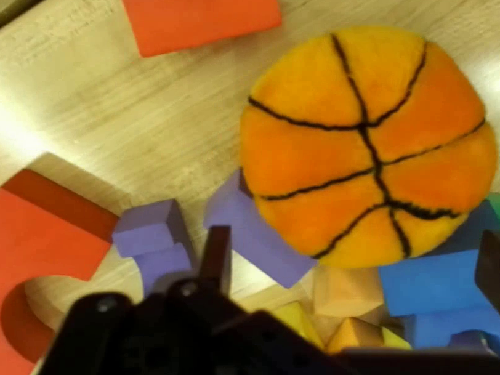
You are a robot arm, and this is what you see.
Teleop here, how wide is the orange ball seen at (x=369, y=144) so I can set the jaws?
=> roughly 12.5 cm
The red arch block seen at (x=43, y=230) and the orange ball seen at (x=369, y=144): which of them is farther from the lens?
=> the red arch block
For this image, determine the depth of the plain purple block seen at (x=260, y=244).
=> roughly 28.8 cm
